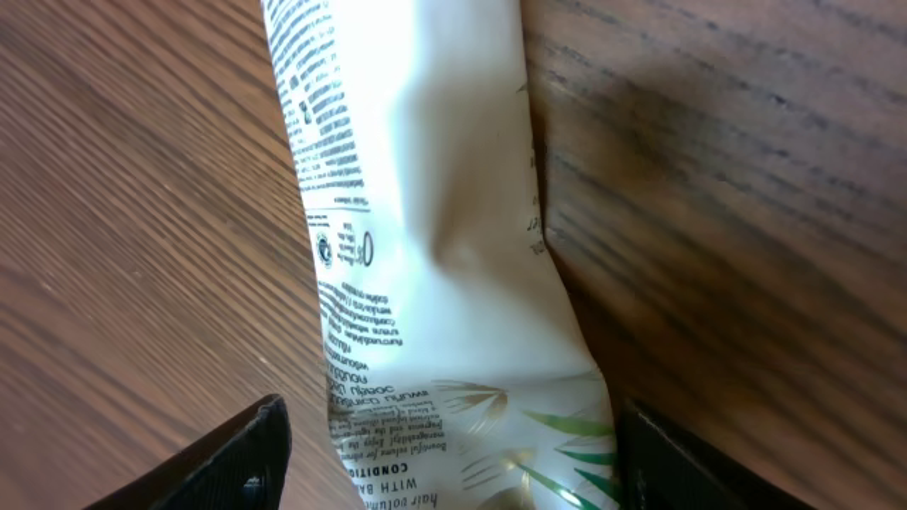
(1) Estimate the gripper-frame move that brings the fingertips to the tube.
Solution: Right by 0.4 centimetres, up by 1.1 centimetres, back by 0.8 centimetres
